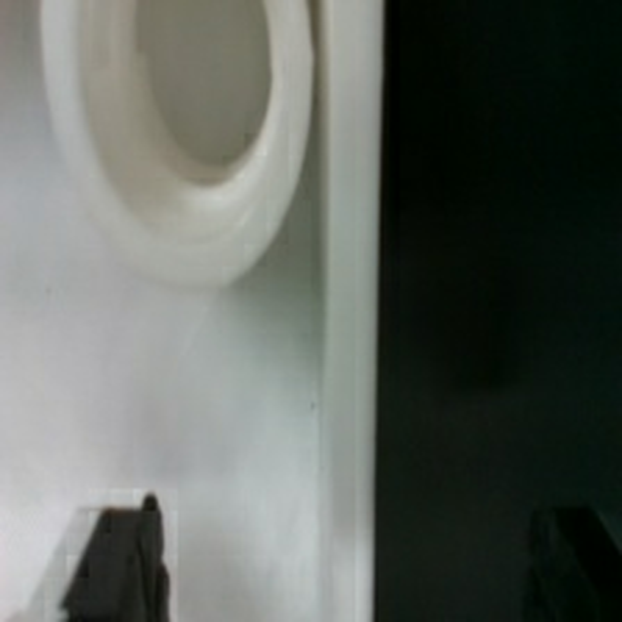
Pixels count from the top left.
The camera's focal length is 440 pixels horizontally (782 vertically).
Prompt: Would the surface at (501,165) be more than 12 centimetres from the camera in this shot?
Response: No

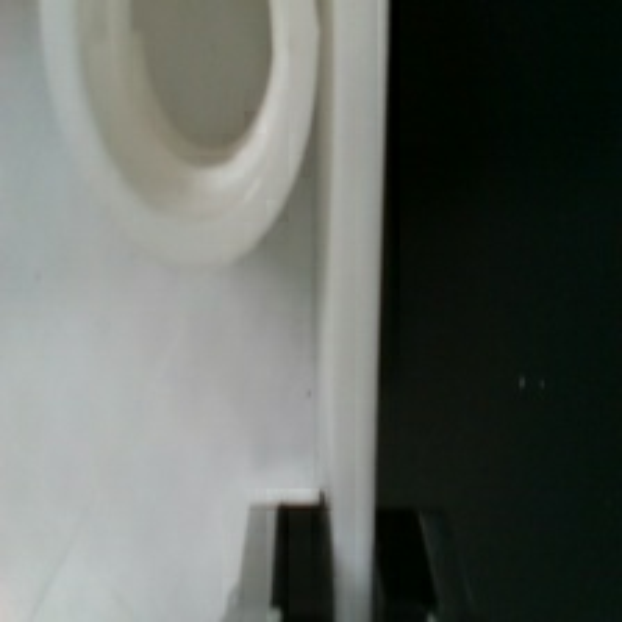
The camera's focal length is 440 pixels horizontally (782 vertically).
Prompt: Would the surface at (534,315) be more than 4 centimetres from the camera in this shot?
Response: Yes

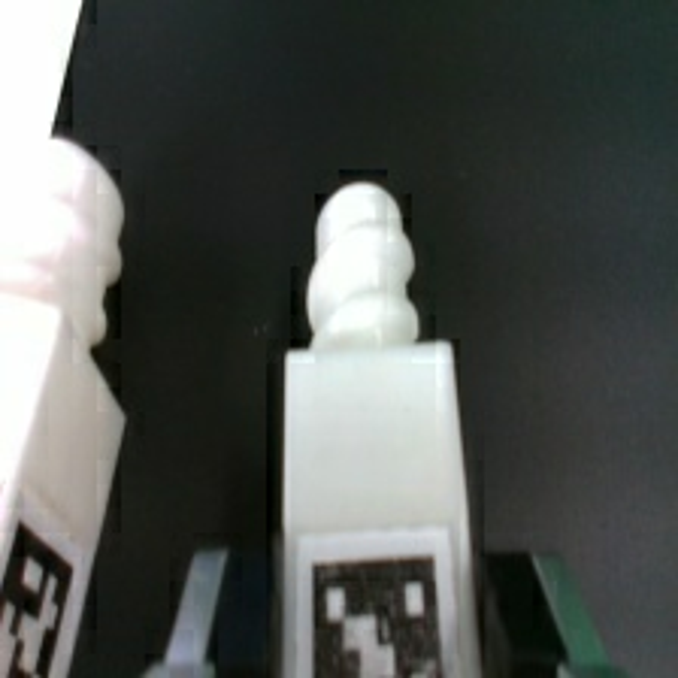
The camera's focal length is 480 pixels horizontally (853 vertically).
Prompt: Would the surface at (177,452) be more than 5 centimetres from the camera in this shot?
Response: Yes

